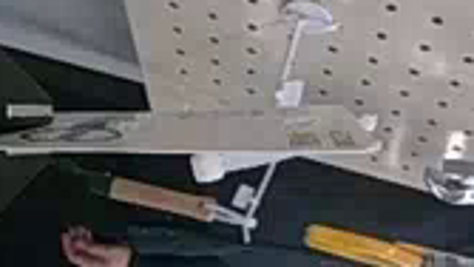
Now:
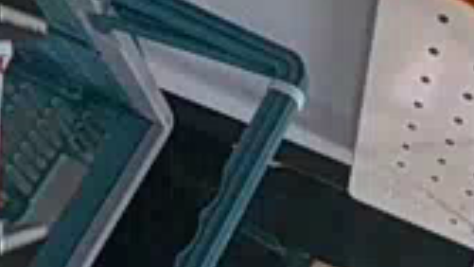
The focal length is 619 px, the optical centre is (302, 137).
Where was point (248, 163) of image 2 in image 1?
out of view
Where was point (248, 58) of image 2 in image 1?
out of view
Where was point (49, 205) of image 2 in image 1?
out of view
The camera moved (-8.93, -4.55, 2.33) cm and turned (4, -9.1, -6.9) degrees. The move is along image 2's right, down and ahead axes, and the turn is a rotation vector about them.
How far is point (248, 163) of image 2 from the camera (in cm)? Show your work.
Same point in image 1: out of view, so can't triangulate
Depth ≈ 24.4 cm
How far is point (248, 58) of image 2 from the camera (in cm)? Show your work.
Same point in image 1: out of view, so can't triangulate
Depth ≈ 27.1 cm
